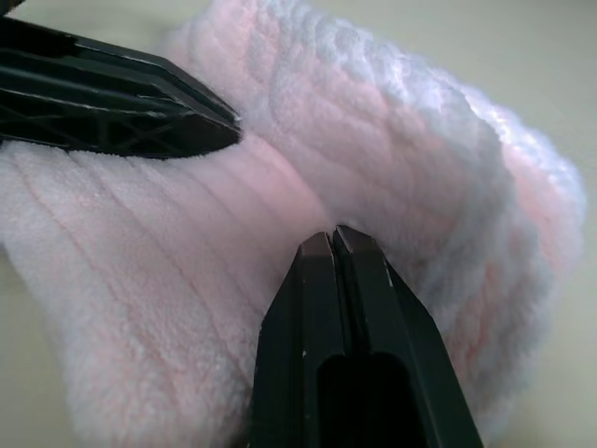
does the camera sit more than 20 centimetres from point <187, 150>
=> no
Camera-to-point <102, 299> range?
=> 7.0 centimetres
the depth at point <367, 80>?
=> 9.1 centimetres
